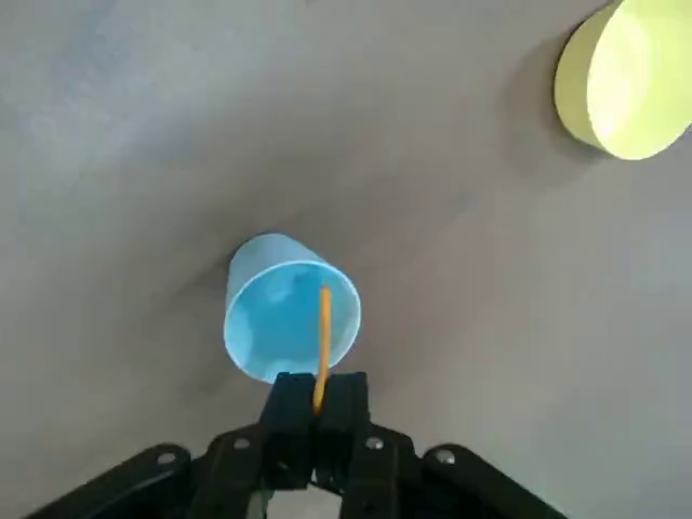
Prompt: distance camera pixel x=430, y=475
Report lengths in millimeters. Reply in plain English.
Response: The z-distance from the camera to pixel x=430, y=475 is 96 millimeters.

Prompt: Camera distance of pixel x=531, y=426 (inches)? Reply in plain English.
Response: Pixel x=531, y=426 is at a depth of 17.7 inches.

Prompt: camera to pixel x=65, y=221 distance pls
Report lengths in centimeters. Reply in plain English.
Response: The distance between the lens and pixel x=65, y=221 is 24.9 centimeters.

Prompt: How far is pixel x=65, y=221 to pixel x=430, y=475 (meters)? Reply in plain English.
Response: distance from pixel x=65, y=221 to pixel x=430, y=475 is roughly 0.254 meters

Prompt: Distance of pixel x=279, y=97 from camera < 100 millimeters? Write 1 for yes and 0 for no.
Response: 0

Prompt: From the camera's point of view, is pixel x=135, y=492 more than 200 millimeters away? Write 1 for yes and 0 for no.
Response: 0

